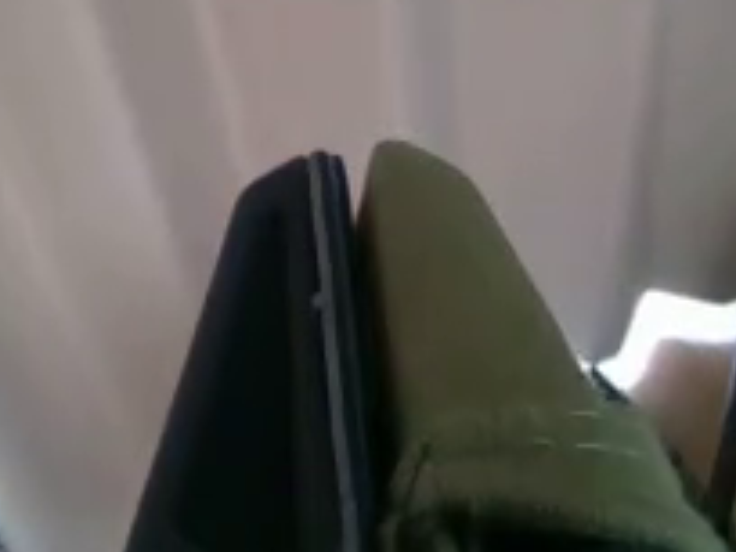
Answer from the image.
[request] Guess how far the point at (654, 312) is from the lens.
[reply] 118.8 centimeters
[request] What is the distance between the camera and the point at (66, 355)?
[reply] 85.9 centimeters
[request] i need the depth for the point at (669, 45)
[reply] 92.4 centimeters
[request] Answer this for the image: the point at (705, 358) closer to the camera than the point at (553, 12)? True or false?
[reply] false
